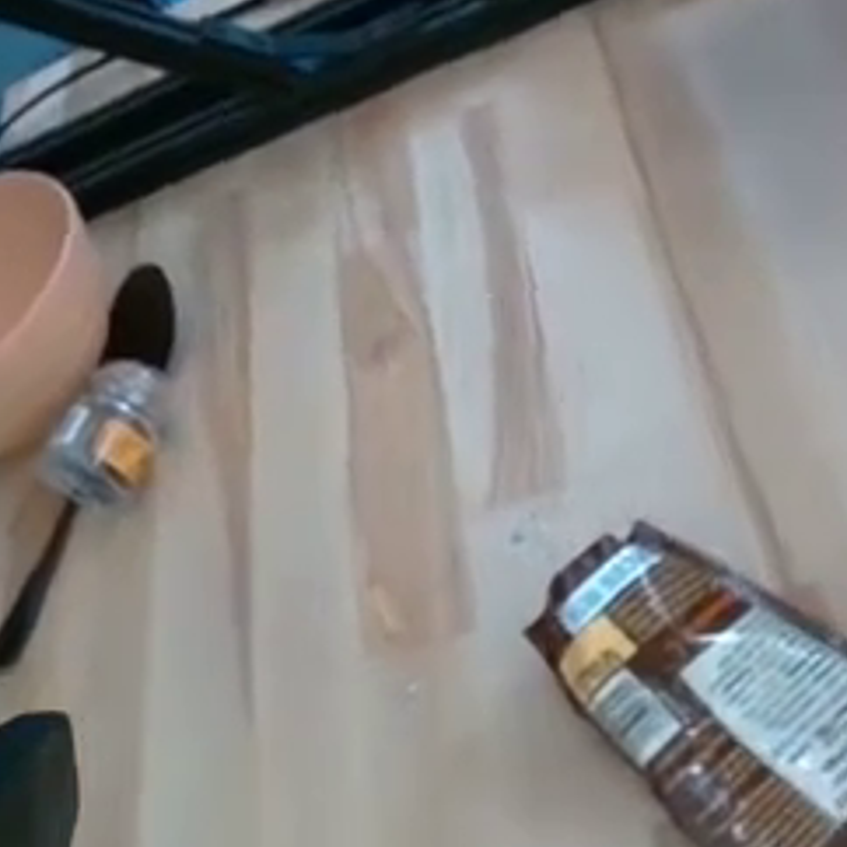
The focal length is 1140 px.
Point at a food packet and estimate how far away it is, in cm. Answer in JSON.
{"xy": [715, 684], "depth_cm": 33.0}
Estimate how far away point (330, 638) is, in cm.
41.7
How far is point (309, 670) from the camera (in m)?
0.413
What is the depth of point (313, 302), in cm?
51.9
